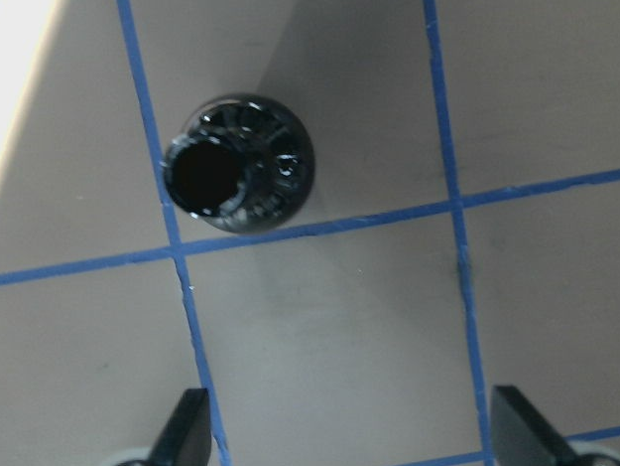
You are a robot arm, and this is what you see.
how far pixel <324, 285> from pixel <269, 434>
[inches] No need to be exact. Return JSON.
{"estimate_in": 6}
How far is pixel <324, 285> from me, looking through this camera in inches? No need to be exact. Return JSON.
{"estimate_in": 15}
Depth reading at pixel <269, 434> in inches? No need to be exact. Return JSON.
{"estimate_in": 16}
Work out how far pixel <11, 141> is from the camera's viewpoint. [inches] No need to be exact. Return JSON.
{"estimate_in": 15}
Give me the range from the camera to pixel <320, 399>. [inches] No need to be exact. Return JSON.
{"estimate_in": 16}
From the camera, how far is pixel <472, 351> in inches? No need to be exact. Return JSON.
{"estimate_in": 16}
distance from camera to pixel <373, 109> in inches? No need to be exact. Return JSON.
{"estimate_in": 15}
